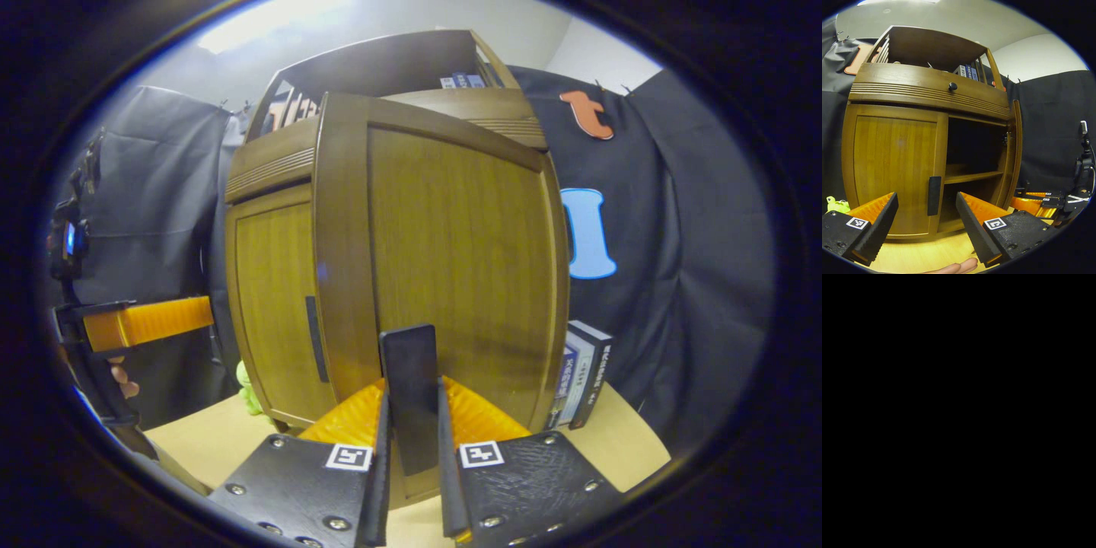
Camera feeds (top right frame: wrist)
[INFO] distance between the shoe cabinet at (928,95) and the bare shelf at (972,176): 31.4 centimeters
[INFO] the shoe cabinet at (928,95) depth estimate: 29.3 centimeters
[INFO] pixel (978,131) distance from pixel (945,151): 34.3 centimeters
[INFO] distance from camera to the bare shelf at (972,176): 38.9 centimeters
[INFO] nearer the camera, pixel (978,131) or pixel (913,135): Pixel (913,135)
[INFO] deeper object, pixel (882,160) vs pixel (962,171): Pixel (962,171)
